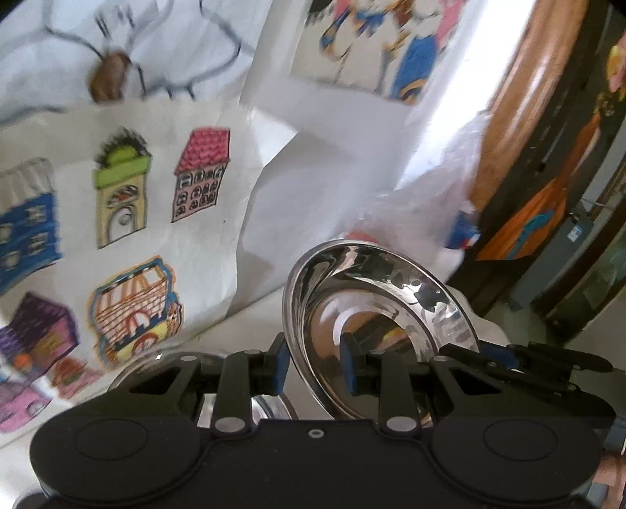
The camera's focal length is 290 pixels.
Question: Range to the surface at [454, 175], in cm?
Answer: I'd say 26.5 centimeters.

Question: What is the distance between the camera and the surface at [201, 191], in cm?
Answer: 17.2 centimeters, roughly.

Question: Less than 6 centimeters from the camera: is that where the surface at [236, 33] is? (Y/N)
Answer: N.

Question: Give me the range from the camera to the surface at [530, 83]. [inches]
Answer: Approximately 10.6 inches.

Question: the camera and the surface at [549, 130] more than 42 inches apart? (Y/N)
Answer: N.

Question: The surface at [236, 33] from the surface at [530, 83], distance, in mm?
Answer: Estimated: 413 millimeters.

